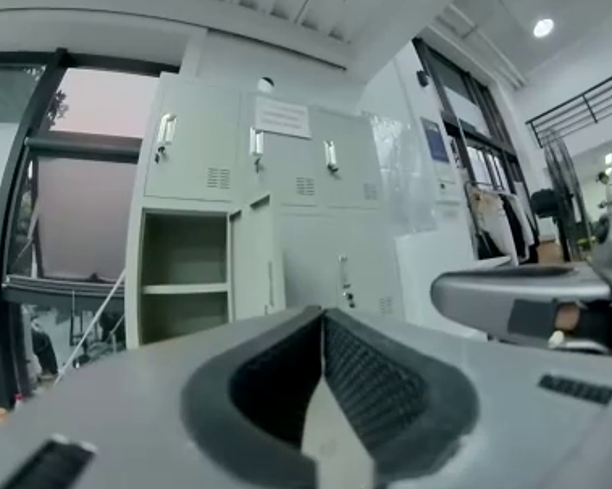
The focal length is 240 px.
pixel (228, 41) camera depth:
122 cm
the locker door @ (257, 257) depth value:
56 cm
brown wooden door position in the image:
Brown wooden door not visible
